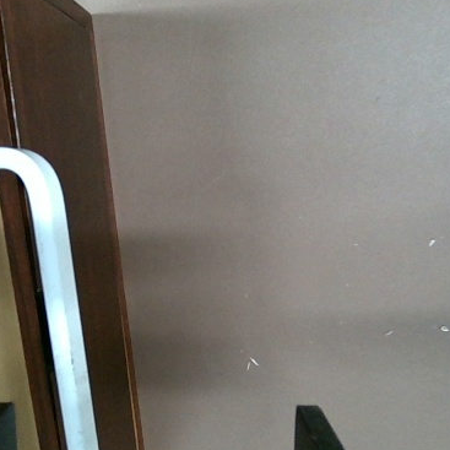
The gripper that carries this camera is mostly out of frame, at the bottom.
Your fingertips get to the handle if you move the hand 4 cm to the left, 9 cm up and 1 cm forward.
